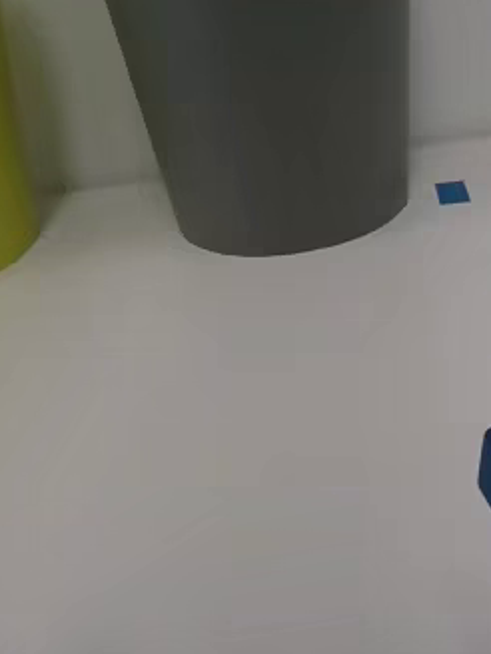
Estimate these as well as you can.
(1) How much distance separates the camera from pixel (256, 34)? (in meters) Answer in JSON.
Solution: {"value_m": 0.400}
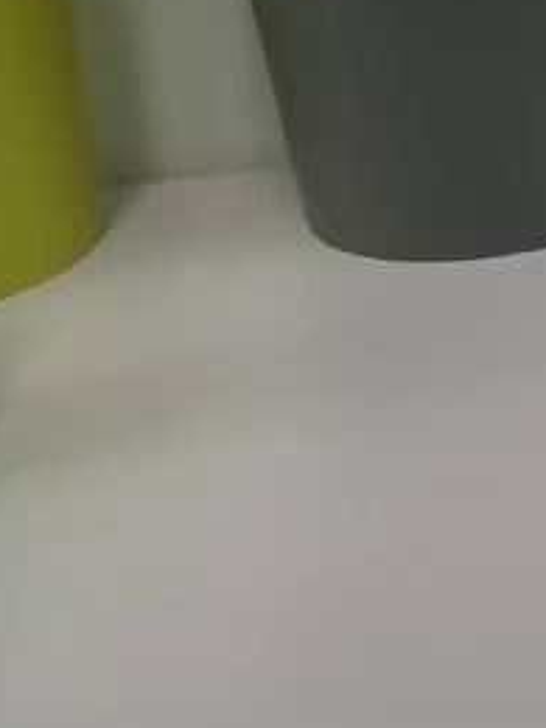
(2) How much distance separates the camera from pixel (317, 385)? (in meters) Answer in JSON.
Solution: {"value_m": 0.373}
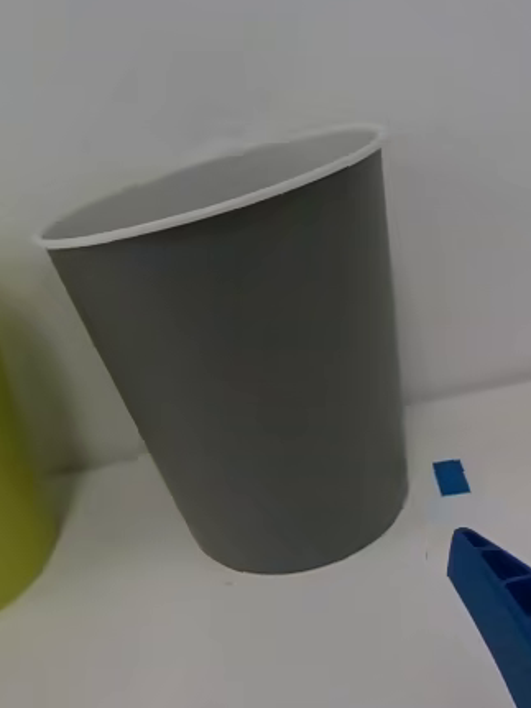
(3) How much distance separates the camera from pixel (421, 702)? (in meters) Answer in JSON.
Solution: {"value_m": 0.300}
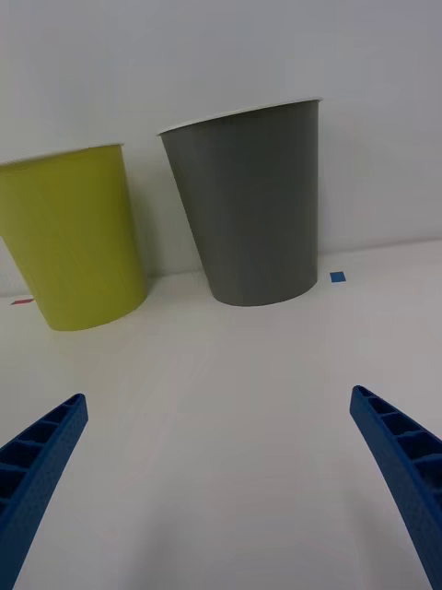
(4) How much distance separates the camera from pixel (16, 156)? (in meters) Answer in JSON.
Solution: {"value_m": 0.606}
